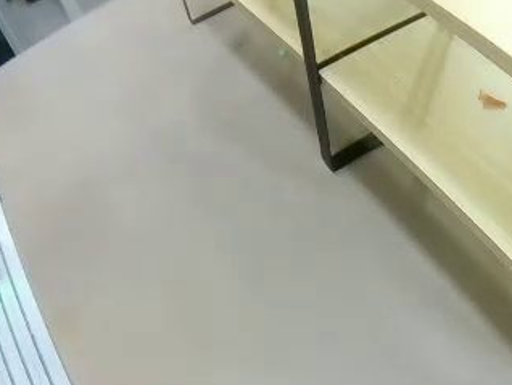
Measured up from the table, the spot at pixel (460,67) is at 0.158m.
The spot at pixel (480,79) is 0.158m above the table.
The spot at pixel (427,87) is 0.157m above the table.
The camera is 0.564m above the table.
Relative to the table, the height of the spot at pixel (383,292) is 0.000m.
